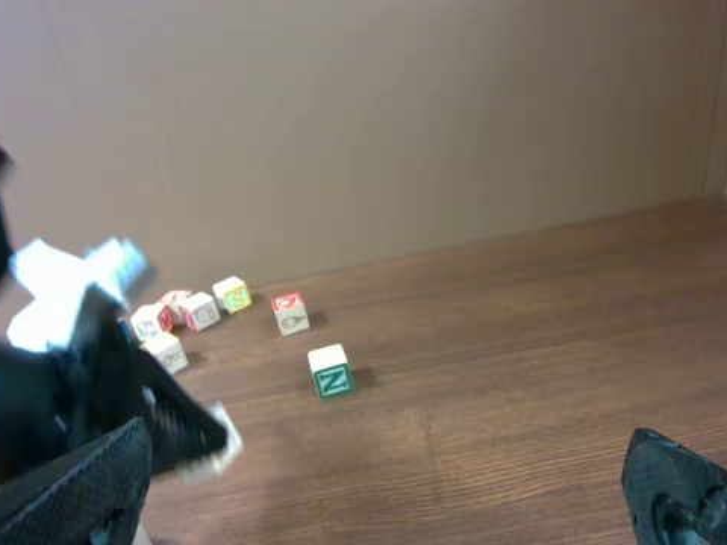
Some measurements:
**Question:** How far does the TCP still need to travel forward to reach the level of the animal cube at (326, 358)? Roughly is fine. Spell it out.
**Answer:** Twenty-seven centimetres

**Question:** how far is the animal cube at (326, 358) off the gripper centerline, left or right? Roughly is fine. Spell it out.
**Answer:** Left: five centimetres

